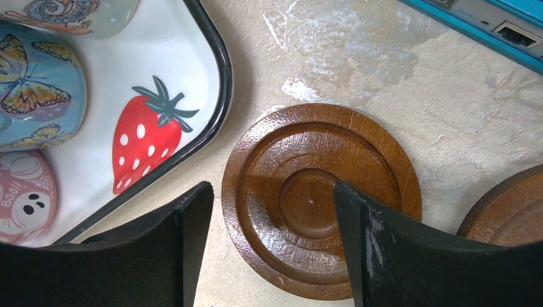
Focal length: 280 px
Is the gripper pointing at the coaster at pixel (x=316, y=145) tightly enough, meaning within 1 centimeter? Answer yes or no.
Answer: no
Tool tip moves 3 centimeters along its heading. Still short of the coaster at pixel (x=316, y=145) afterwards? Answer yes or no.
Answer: no
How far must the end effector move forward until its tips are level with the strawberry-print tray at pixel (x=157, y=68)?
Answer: roughly 8 centimeters
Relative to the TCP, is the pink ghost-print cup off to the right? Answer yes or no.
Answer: no
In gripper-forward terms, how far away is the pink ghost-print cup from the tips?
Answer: roughly 3 centimeters
